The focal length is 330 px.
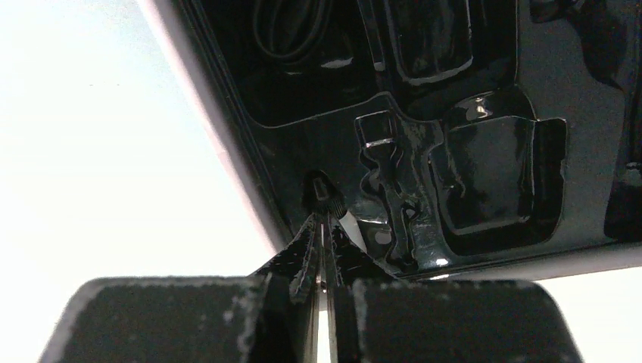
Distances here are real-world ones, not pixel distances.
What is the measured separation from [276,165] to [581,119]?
11.9 cm

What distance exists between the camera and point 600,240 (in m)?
0.15

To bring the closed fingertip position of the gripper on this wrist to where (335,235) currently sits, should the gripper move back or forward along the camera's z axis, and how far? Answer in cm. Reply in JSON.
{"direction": "back", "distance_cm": 3.8}

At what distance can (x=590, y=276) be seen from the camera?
227 millimetres

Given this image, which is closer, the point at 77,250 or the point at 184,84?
the point at 184,84

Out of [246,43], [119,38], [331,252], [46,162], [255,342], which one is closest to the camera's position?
[255,342]

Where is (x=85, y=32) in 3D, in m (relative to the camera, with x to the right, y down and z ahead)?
(-0.125, -0.079, 0.169)

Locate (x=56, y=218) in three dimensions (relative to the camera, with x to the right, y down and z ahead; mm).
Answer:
(-197, 27, 237)

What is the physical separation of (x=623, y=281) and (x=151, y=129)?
332 mm

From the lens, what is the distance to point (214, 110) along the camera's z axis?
12.2 cm

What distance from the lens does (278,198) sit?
0.14 metres

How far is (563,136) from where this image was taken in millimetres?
127

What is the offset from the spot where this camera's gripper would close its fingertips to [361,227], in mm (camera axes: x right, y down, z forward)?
(18, 4, 4)

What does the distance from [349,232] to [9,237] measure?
27.4 cm

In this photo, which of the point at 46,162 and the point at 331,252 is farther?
the point at 46,162

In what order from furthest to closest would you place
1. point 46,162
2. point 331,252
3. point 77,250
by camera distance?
point 77,250 → point 46,162 → point 331,252

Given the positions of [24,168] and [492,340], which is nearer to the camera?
[492,340]

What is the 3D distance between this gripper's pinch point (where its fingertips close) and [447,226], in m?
0.06

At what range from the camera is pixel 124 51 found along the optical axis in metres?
0.17

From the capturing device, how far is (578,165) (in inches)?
5.17

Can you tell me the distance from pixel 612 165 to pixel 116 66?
24.3cm

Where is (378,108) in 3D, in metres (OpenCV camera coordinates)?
(0.021, -0.029, 0.126)

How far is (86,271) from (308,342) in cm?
28.2

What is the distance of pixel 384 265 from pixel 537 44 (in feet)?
0.37

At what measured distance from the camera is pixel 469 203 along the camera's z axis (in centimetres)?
14.6

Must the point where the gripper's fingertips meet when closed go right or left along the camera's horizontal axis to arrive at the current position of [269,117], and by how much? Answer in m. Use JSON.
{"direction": "left", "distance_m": 0.021}

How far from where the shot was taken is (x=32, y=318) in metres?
0.30
